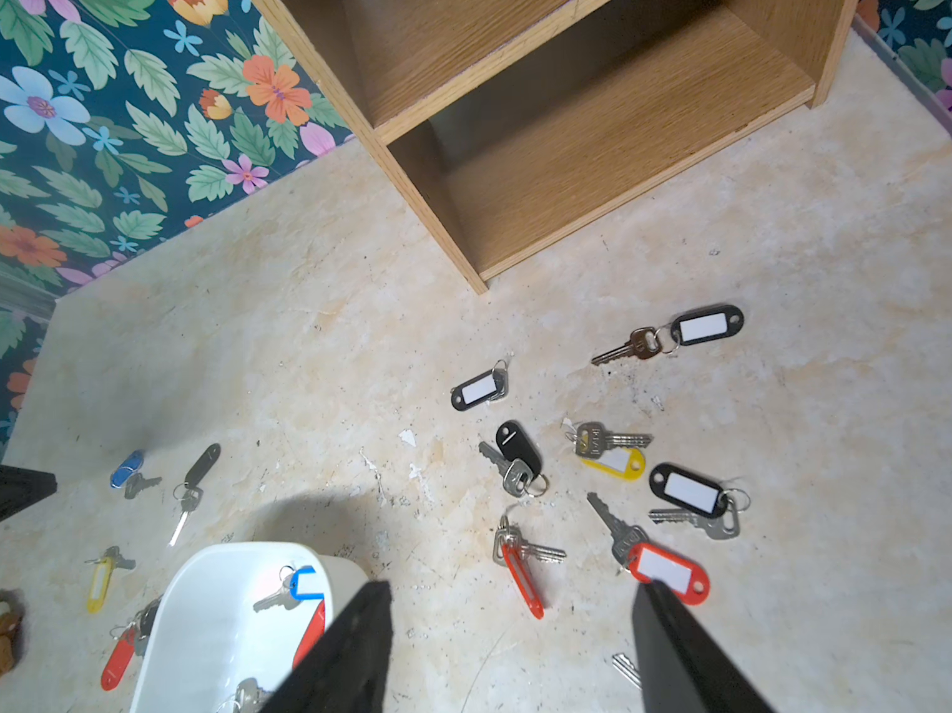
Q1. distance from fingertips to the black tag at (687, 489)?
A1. approximately 21.6 cm

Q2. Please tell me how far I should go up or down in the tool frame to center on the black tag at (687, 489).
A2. down: 10.1 cm

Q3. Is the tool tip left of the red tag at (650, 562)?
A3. yes

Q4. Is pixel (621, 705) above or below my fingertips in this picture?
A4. below

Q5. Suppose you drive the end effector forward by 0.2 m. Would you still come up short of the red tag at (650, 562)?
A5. no

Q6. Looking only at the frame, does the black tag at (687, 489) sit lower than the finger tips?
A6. no

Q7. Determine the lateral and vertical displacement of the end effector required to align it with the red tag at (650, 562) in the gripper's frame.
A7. right: 9.4 cm / down: 13.5 cm

